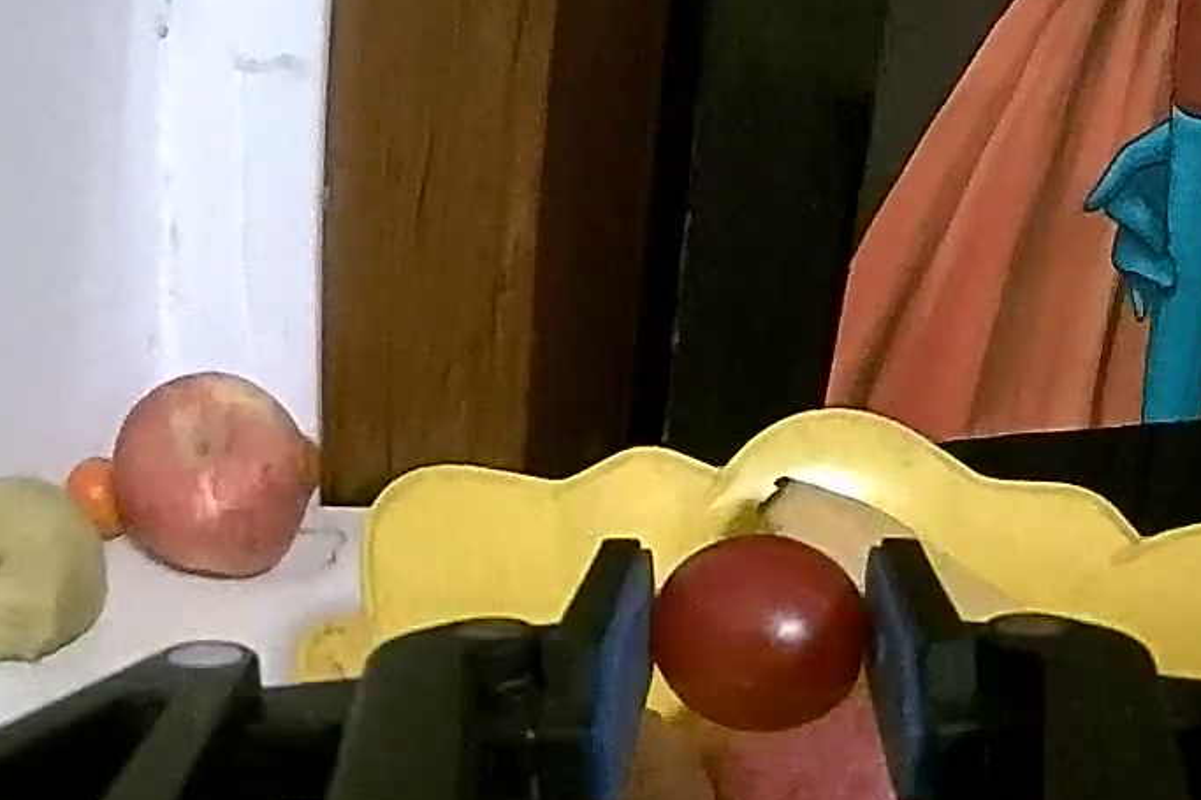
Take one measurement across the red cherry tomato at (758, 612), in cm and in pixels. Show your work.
Real span ≈ 2.3 cm
Endpoints: (758, 535), (758, 732)
Span in pixels = 732 − 535 = 197 px
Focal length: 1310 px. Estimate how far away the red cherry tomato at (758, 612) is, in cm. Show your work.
Distance = focal length × real span ÷ span in pixels = 1310 × 2.3 ÷ 197 = 15.3 cm
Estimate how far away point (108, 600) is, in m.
0.366
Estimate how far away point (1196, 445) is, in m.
0.886
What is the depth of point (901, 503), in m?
0.291
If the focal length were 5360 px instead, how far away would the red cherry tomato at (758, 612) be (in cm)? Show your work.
Distance = focal length × real span ÷ span in pixels = 5360 × 2.3 ÷ 197 = 62.6 cm
